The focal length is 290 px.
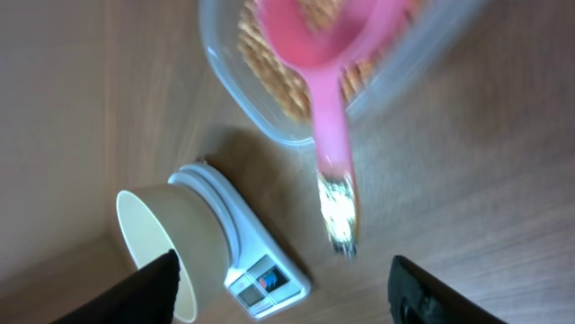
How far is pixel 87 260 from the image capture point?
37.24 inches

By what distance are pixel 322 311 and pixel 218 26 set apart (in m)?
0.300

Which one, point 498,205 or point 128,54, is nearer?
point 498,205

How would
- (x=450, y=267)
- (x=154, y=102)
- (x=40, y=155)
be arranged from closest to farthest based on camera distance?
(x=450, y=267) → (x=154, y=102) → (x=40, y=155)

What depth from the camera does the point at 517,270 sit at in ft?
0.579

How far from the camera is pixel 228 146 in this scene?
0.334 metres

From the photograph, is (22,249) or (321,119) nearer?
(321,119)

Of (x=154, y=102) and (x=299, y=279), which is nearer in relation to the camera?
(x=299, y=279)

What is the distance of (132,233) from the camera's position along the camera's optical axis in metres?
0.380

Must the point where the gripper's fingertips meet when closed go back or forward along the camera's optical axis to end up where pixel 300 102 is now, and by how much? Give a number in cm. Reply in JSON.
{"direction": "forward", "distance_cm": 7.9}

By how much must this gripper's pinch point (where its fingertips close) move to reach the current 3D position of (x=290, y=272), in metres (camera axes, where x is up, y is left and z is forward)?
(-0.084, -0.007, 0.217)

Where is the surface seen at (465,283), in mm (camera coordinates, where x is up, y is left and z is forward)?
(-85, -127, 201)

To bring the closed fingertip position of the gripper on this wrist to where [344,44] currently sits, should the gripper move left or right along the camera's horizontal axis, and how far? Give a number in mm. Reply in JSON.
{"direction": "right", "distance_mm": 29}

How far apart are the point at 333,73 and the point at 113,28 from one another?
0.431 m

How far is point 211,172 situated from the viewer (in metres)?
0.347

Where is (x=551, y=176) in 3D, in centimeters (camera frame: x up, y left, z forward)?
(-0.8, -13.9, 15.1)

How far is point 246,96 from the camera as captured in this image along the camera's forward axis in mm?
181

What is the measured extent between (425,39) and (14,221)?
34.82 inches

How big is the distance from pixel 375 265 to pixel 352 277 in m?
0.034

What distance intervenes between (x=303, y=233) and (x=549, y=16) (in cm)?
24.1

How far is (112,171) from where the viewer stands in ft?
2.224

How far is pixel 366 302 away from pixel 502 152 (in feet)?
0.603

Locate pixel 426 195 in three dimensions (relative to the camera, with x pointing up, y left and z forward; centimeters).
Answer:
(-2.3, -9.7, 19.9)

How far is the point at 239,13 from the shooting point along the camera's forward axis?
180 mm

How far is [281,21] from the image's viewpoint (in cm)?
15.9

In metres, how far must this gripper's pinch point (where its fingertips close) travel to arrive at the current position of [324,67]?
0.091

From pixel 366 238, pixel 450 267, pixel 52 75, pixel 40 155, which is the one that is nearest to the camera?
pixel 450 267
